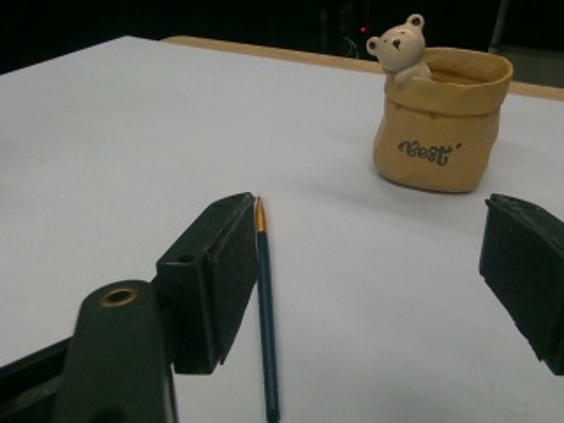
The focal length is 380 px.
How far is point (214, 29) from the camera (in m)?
1.205
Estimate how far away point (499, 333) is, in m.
0.180
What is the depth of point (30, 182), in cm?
29.3
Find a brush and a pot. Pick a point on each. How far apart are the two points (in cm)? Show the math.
Brush: pixel (265, 309), depth ≈ 19.1 cm
Pot: pixel (439, 118), depth ≈ 22.8 cm
Offset in the image plane ≈ 14.2 cm
Depth offset = 22.8 − 19.1 = 3.7 cm
Total distance = √(offset in the image plane² + depth offset²) = √(14.2² + 3.7²) = 14.7 cm
